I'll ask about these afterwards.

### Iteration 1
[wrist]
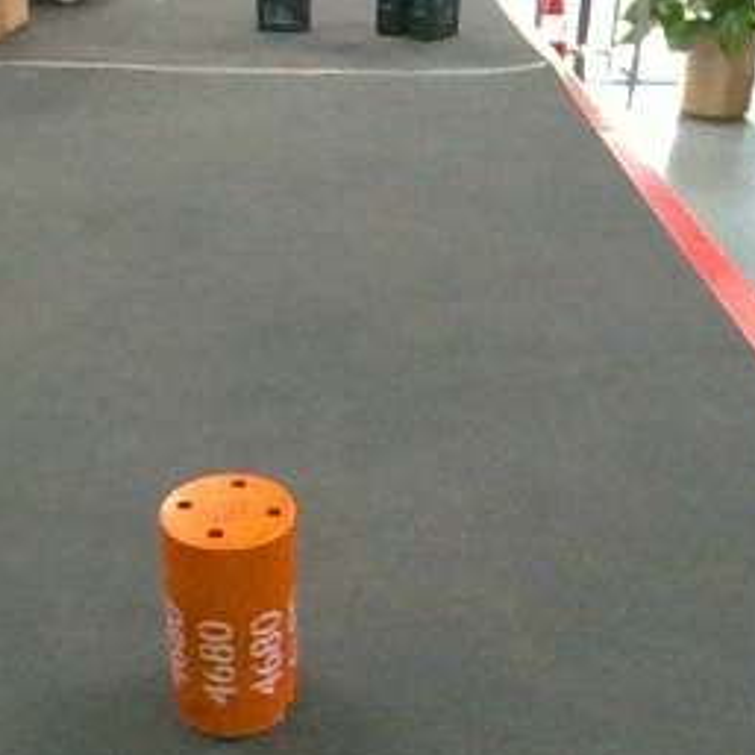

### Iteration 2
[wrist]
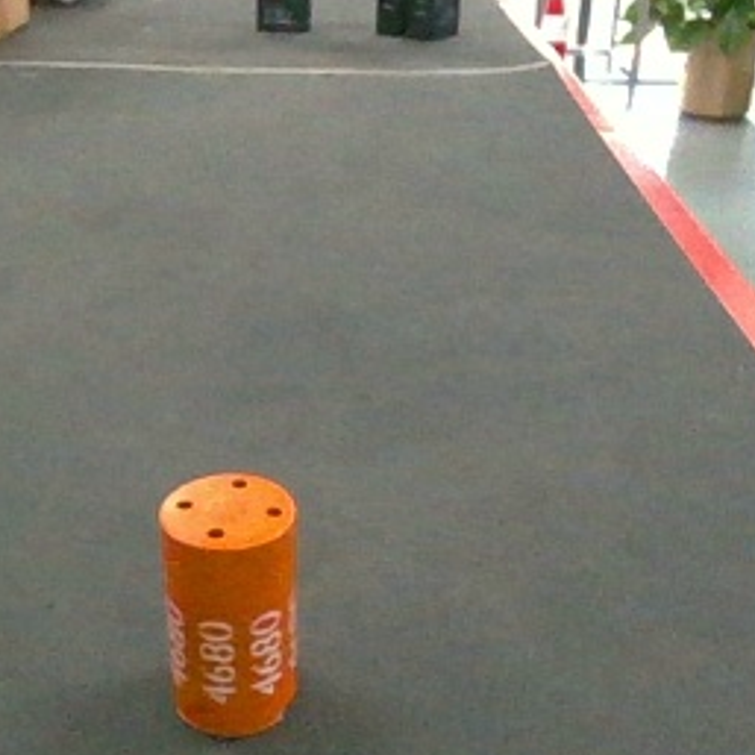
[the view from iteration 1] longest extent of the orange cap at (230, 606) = 9.0 centimetres
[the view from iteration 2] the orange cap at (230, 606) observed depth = 37.5 centimetres
